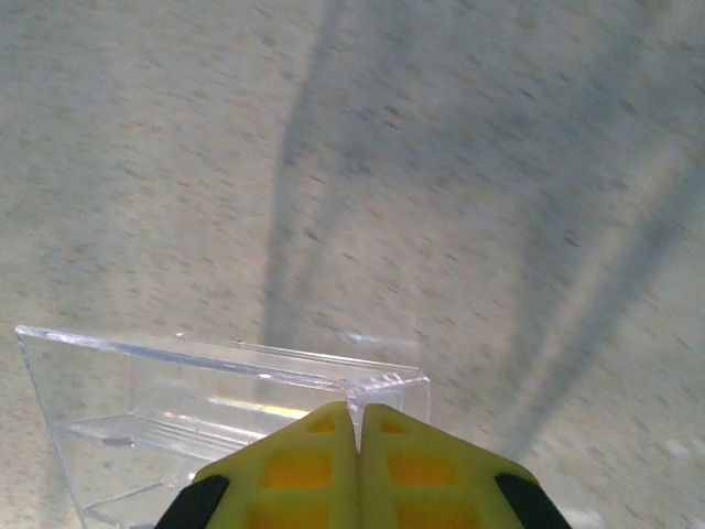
Tell me the distance from the viewpoint to point (257, 484). (in cm) Tell me briefly.
Maybe 6.2cm.
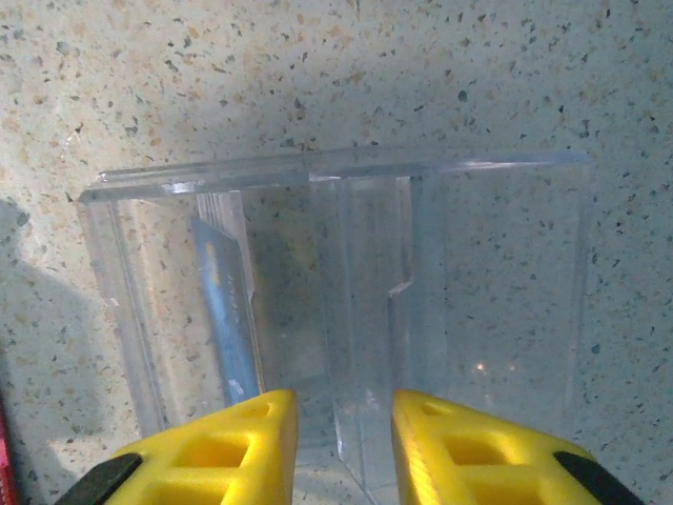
Tell me the distance from the viewpoint to point (490, 181). (in cm) Tell me briefly.
Maybe 13.8cm.
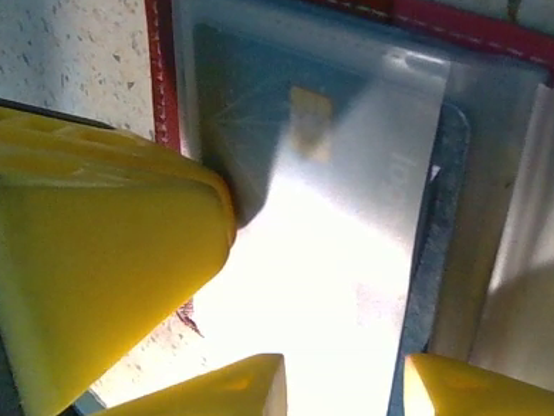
Tell me the distance from the viewpoint to point (345, 240). (in cm) Tell me briefly.
Maybe 9.2cm.
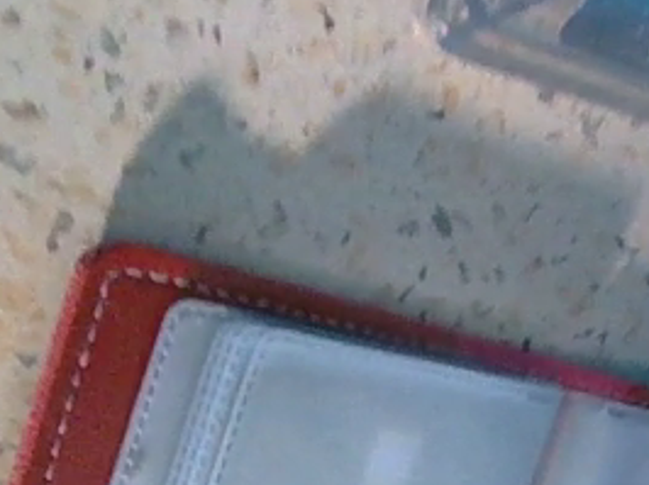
Tell me the distance from the viewpoint to point (542, 305). (in cm) Tell me briefly.
Maybe 15.8cm.
